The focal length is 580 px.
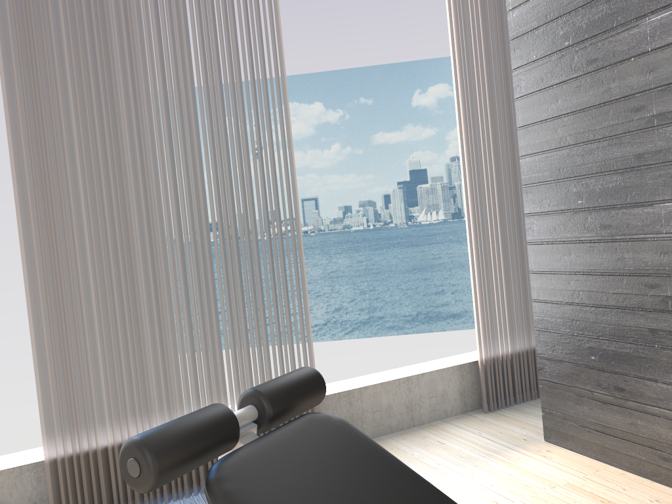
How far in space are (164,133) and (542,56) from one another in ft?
5.15

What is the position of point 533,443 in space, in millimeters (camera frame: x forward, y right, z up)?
(2581, 875, -848)

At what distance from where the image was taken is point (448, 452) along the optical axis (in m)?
2.57

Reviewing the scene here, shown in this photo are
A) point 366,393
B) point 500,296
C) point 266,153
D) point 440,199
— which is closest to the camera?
point 266,153

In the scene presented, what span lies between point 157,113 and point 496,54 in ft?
5.98

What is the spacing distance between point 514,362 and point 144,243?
200 centimetres

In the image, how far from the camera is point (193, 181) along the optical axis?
239 cm

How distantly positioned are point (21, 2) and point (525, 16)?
1.97 m

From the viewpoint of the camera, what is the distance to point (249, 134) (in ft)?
105

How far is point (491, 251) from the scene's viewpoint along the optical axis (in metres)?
3.10

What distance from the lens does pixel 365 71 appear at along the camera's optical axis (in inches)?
1237

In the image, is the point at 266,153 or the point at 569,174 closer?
the point at 569,174

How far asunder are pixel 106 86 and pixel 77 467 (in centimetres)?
145

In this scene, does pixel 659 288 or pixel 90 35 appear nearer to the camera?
pixel 659 288

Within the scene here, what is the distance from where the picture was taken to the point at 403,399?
2908 mm

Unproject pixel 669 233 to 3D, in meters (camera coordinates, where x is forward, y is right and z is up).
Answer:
(1.97, 1.13, 0.06)

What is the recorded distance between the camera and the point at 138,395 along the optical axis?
7.51ft

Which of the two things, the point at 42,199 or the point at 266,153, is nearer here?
the point at 42,199

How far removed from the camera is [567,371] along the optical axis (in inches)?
95.7

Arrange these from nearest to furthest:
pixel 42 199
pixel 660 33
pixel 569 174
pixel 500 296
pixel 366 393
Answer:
pixel 660 33, pixel 42 199, pixel 569 174, pixel 366 393, pixel 500 296

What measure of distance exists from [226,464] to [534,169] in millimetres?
2015

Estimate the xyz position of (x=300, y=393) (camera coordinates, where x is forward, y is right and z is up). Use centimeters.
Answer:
(110, -7, -27)

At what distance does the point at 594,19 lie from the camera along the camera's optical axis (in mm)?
2143
